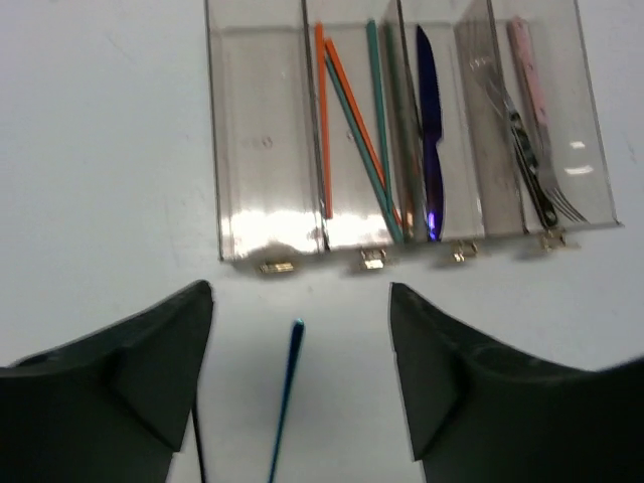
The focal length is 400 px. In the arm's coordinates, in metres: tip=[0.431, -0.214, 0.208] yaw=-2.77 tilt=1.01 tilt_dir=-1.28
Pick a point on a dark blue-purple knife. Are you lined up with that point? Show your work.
Dark blue-purple knife: at (430, 132)
Going straight down, the gripper lands at: (281, 291)
Offset right in the picture ≈ 0.136 m
Offset up in the picture ≈ 0.148 m
Picture right, in the arm's axes = (cos(yaw), sin(yaw)) = (cos(-2.77), sin(-2.77)) = (-0.932, -0.363)
Picture up, in the arm's axes = (-sin(yaw), cos(yaw)) = (0.363, -0.932)
Move = offset right × picture right + offset up × picture up = 0.136 × (-0.932, -0.363) + 0.148 × (0.363, -0.932) = (-0.073, -0.187) m
Goal = tip + move = (0.431, -0.214) + (-0.073, -0.187) = (0.358, -0.401) m
Distance to move = √((-0.073)² + (-0.187)²) = 0.201 m
Lined up (within 0.02 m)? 0.201 ≥ 0.02, so no
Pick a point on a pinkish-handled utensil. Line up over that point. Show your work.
Pinkish-handled utensil: at (525, 60)
Going straight down, the gripper lands at: (281, 291)
Offset right in the picture ≈ 0.231 m
Offset up in the picture ≈ 0.221 m
Picture right, in the arm's axes = (cos(yaw), sin(yaw)) = (cos(-2.77), sin(-2.77)) = (-0.932, -0.363)
Picture up, in the arm's axes = (-sin(yaw), cos(yaw)) = (0.363, -0.932)
Move = offset right × picture right + offset up × picture up = 0.231 × (-0.932, -0.363) + 0.221 × (0.363, -0.932) = (-0.135, -0.290) m
Goal = tip + move = (0.431, -0.214) + (-0.135, -0.290) = (0.296, -0.504) m
Distance to move = √((-0.135)² + (-0.290)²) = 0.320 m
Lined up to begin with (within 0.02 m)? 0.320 ≥ 0.02, so no
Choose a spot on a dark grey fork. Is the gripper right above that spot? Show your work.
Dark grey fork: at (533, 181)
Going straight down, the gripper lands at: (281, 291)
Offset right in the picture ≈ 0.237 m
Offset up in the picture ≈ 0.104 m
Picture right, in the arm's axes = (cos(yaw), sin(yaw)) = (cos(-2.77), sin(-2.77)) = (-0.932, -0.363)
Picture up, in the arm's axes = (-sin(yaw), cos(yaw)) = (0.363, -0.932)
Move = offset right × picture right + offset up × picture up = 0.237 × (-0.932, -0.363) + 0.104 × (0.363, -0.932) = (-0.183, -0.183) m
Goal = tip + move = (0.431, -0.214) + (-0.183, -0.183) = (0.248, -0.397) m
Distance to move = √((-0.183)² + (-0.183)²) = 0.259 m
Lined up (within 0.02 m)? 0.259 ≥ 0.02, so no
